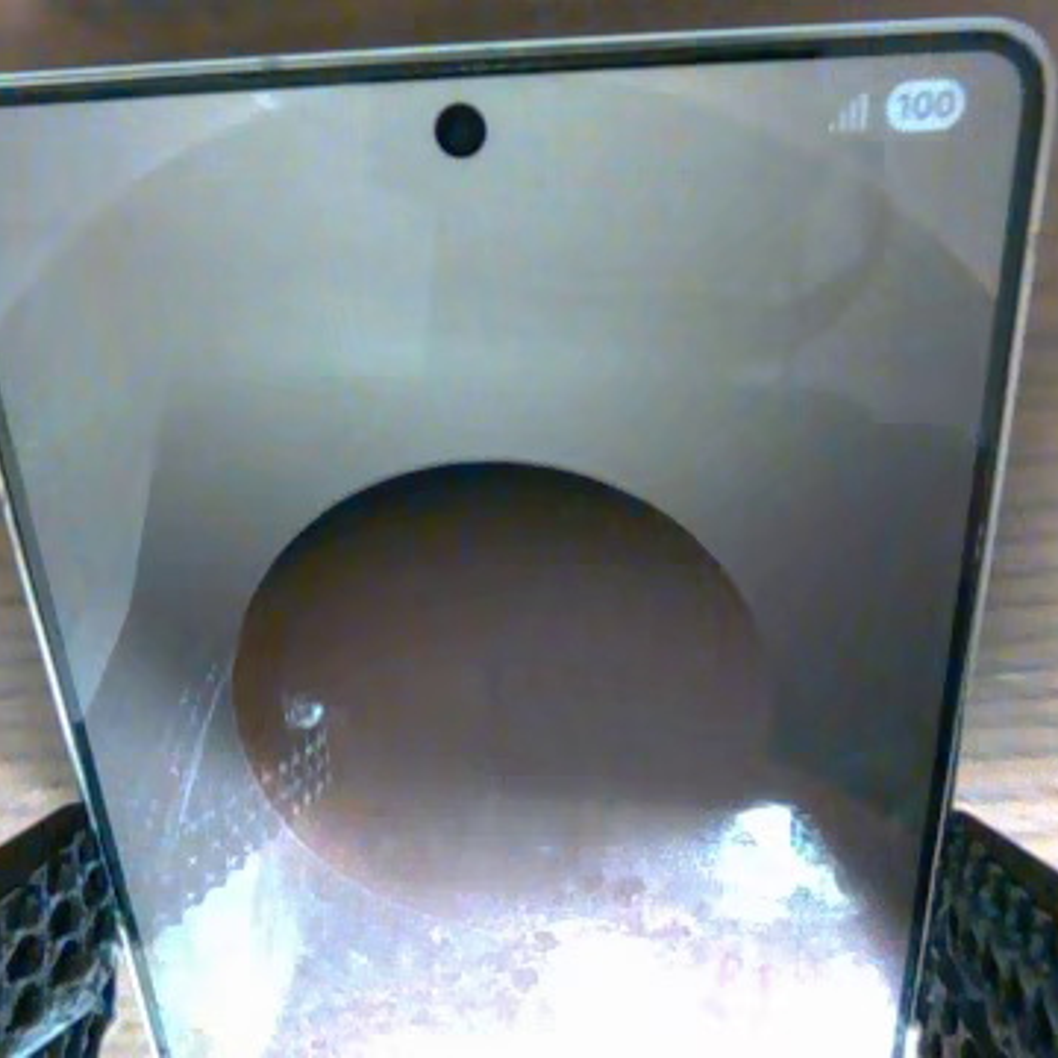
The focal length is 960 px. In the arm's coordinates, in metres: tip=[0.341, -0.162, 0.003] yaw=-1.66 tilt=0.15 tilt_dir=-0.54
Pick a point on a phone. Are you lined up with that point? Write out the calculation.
Phone: pixel (492, 339)
Where the gripper would land: (505, 860)
Offset right in the picture ~ -0.002 m
Offset up in the picture ~ 0.053 m
Picture right, in the arm's axes = (cos(yaw), sin(yaw)) = (cos(-1.66), sin(-1.66)) = (-0.089, -0.996)
Picture up, in the arm's axes = (-sin(yaw), cos(yaw)) = (0.996, -0.089)
Move = offset right * picture right + offset up * picture up = -0.002 * (-0.089, -0.996) + 0.053 * (0.996, -0.089) = (0.053, -0.003) m
Target = tip + move = (0.341, -0.162) + (0.053, -0.003) = (0.394, -0.165) m
Length of the move = sqrt(0.053**2 + (-0.003)**2) = 0.053 m
Lined up (within 0.02 m)? 0.053 >= 0.02, so no
